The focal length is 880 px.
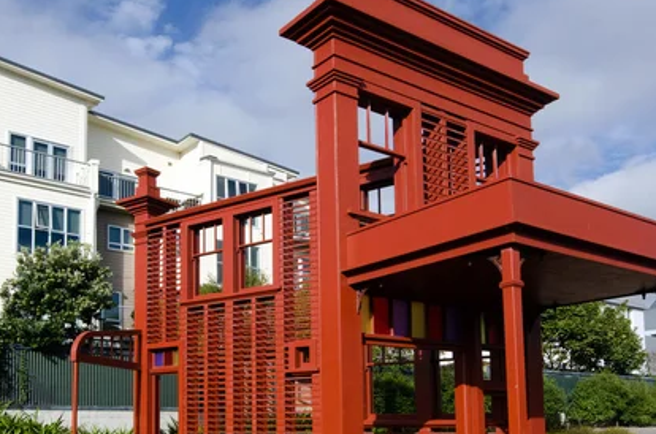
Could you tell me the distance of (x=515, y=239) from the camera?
1009 cm

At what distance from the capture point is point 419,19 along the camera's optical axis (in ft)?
44.6

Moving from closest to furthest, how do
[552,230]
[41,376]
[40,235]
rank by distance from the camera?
[552,230] → [41,376] → [40,235]

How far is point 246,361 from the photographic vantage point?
46.8 feet

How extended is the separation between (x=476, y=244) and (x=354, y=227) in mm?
2228

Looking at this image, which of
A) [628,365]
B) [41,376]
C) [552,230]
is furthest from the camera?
[628,365]

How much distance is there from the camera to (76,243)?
2834cm

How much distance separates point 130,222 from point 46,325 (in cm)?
1199

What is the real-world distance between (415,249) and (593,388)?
63.8 feet

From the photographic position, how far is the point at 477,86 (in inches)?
574

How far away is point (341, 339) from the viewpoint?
11.8m

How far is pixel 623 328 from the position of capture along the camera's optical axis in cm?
3944

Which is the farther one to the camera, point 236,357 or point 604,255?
point 236,357

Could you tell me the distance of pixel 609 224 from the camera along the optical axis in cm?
1145

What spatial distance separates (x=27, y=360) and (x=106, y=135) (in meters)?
16.3

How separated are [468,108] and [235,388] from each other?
19.4 feet

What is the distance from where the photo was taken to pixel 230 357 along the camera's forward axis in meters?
14.4

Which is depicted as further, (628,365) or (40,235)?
(628,365)

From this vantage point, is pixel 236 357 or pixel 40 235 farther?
pixel 40 235

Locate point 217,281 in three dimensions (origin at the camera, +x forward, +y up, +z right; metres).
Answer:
(32.88, -2.40, -4.12)

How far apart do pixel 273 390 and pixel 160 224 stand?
13.9 feet

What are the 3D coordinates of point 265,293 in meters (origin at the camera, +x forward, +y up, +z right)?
(13.99, -1.22, -0.99)

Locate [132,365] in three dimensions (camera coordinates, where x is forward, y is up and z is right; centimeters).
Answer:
(1587, -269, -355)
